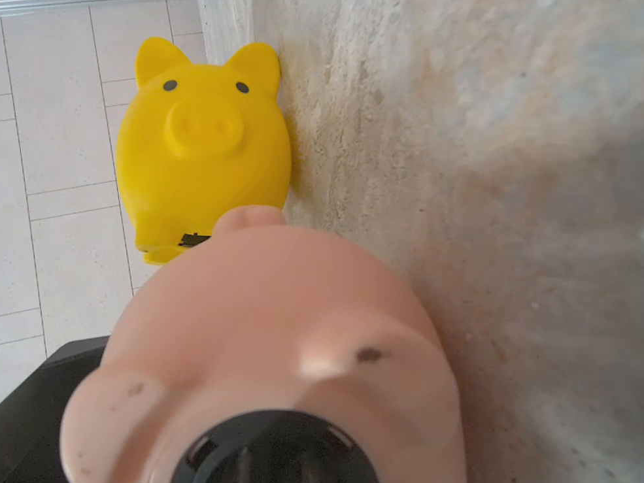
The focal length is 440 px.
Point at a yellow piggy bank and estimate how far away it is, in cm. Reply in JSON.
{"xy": [201, 138], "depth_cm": 21.9}
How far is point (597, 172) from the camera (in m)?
0.074
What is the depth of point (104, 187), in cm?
70.8
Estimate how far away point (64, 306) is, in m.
0.680
